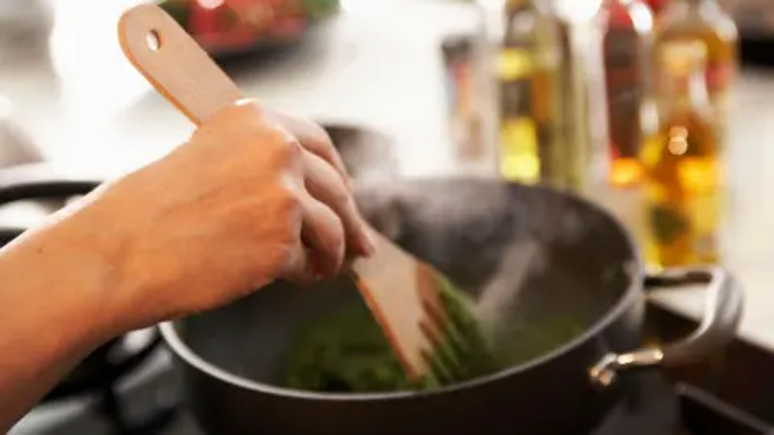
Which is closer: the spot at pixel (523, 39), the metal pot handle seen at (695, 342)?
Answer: the metal pot handle seen at (695, 342)
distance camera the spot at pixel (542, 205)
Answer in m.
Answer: 1.158 meters
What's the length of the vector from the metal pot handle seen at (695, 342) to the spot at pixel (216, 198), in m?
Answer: 0.286 meters
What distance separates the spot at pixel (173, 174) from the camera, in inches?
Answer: 34.3 inches
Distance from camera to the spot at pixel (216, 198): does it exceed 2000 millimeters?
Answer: no
